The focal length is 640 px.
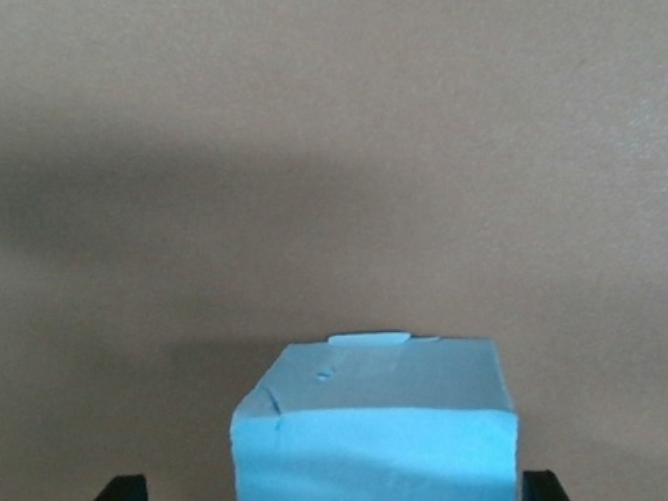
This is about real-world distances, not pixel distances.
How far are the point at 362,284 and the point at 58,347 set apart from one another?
9.7 cm

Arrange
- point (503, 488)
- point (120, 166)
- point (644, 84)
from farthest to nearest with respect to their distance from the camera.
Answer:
point (120, 166)
point (644, 84)
point (503, 488)

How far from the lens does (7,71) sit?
0.191 metres

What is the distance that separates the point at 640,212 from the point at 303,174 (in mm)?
96

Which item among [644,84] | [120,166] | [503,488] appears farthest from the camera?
[120,166]

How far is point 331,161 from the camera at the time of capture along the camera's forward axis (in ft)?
0.598

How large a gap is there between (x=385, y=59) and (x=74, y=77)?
90mm

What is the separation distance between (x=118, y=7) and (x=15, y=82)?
0.038 meters

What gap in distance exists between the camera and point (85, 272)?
196mm

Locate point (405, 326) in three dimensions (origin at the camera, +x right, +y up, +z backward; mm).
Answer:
(21, -22, -185)

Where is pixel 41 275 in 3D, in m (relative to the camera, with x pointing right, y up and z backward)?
(-0.088, -0.008, -0.198)

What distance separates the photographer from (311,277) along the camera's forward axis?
187 millimetres

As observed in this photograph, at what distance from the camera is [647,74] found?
0.546 ft

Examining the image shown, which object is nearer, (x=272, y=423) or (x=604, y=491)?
(x=272, y=423)

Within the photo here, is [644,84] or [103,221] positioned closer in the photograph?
[644,84]

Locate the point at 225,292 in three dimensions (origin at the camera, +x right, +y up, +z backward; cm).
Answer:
(-3.2, -1.3, -19.2)

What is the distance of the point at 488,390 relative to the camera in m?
0.136

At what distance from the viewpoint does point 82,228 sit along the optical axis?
0.194 m

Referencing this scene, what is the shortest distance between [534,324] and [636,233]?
0.038 meters

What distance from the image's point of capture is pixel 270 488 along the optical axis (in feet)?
0.431

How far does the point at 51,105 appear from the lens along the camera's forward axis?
190 millimetres

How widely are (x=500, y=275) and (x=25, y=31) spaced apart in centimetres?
15.3

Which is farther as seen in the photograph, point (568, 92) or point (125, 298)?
point (125, 298)
